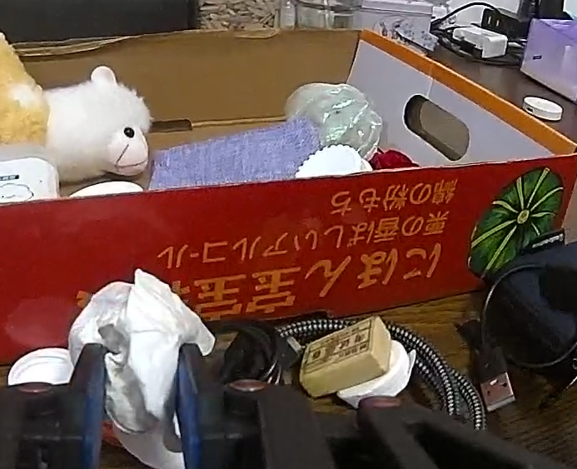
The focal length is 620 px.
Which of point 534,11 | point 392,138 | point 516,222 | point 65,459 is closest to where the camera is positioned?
point 65,459

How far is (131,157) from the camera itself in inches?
13.44

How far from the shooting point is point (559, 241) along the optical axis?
0.968ft

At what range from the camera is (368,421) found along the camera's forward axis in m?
0.095

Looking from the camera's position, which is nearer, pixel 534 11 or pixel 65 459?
pixel 65 459

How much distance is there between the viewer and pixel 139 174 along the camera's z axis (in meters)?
0.358

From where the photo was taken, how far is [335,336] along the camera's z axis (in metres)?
0.232

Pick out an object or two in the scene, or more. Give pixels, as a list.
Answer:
- red box [148,266]

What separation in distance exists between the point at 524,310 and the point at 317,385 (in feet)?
0.326

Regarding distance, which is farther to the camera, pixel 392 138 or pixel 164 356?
pixel 392 138

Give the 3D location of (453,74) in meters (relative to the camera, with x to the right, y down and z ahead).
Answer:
(0.105, -0.096, 0.368)

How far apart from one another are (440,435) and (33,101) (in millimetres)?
287

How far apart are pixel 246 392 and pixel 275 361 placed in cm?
10.5

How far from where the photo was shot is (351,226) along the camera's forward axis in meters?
0.238

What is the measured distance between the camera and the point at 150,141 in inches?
15.92

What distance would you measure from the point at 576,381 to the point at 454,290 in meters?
0.075

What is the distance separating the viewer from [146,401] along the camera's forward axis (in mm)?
131

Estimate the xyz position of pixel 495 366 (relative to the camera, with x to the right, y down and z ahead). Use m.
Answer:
(0.086, 0.052, 0.239)
